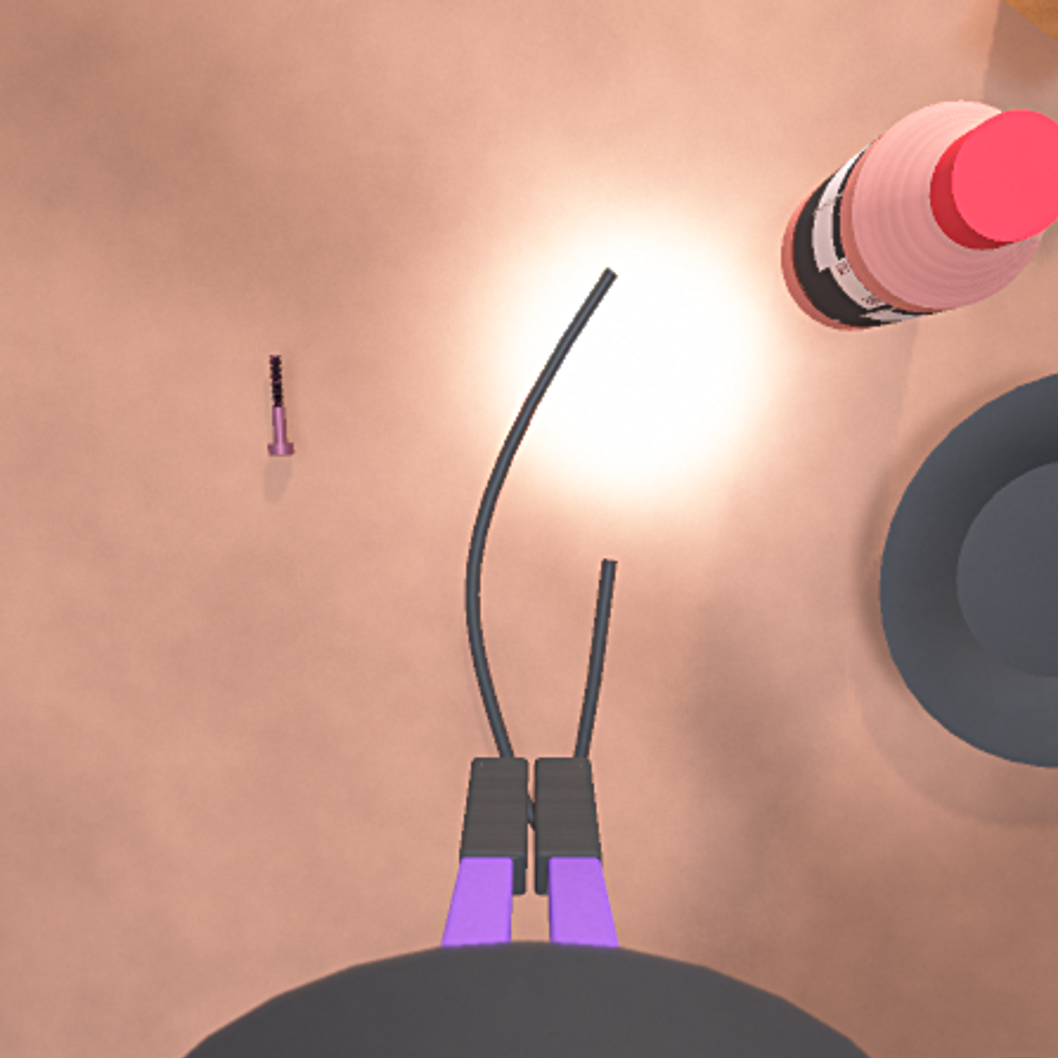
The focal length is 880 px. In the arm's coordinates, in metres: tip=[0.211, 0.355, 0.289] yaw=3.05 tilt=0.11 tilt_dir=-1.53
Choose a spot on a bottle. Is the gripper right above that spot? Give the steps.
Bottle: pixel (929, 216)
Spot straight below the gripper: (540, 575)
Error right in the image ≈ 0.101 m
Error up in the image ≈ 0.116 m
Image right, in the arm's axes = (cos(yaw), sin(yaw)) = (cos(3.05), sin(3.05)) = (-0.996, 0.091)
Image up, in the arm's axes = (-sin(yaw), cos(yaw)) = (-0.091, -0.996)
Move = error right × image right + error up × image up = 0.101 × (-0.996, 0.091) + 0.116 × (-0.091, -0.996) = (-0.111, -0.106) m
Goal = tip + move = (0.211, 0.355) + (-0.111, -0.106) = (0.100, 0.249) m
Distance to move = √((-0.111)² + (-0.106)²) = 0.153 m
Lined up (within 0.02 m)? 0.153 ≥ 0.02, so no
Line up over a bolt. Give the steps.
Bolt: pixel (278, 413)
Spot straight below the gripper: (540, 575)
Error right in the image ≈ -0.098 m
Error up in the image ≈ 0.062 m
Image right, in the arm's axes = (cos(yaw), sin(yaw)) = (cos(3.05), sin(3.05)) = (-0.996, 0.091)
Image up, in the arm's axes = (-sin(yaw), cos(yaw)) = (-0.091, -0.996)
Move = error right × image right + error up × image up = -0.098 × (-0.996, 0.091) + 0.062 × (-0.091, -0.996) = (0.092, -0.071) m
Goal = tip + move = (0.211, 0.355) + (0.092, -0.071) = (0.303, 0.284) m
Distance to move = √(0.092² + (-0.071)²) = 0.116 m
Lined up before moving (within 0.02 m)? 0.116 ≥ 0.02, so no
